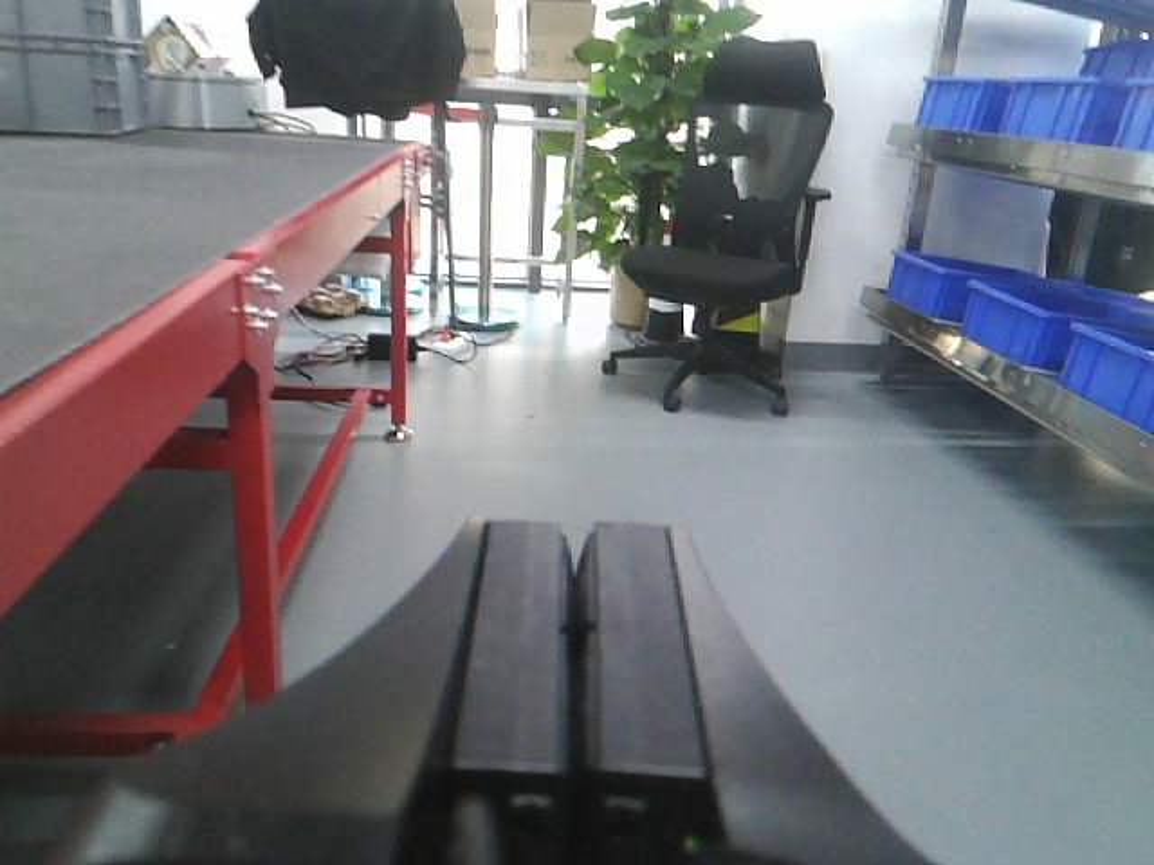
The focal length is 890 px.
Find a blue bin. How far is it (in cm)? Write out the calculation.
Pixel: (1059, 109)
Edges: (1061, 139), (1067, 78)
Apparent size = sqrt((1067 - 1061)**2 + (139 - 78)**2) = 61 px
Physical size ~ 15.3 cm
Distance = focal length * physical size / apparent size = 890 * 15.3 / 61 = 223.2 cm
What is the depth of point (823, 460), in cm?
252.0
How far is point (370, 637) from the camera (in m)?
0.09
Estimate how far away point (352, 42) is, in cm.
249.7
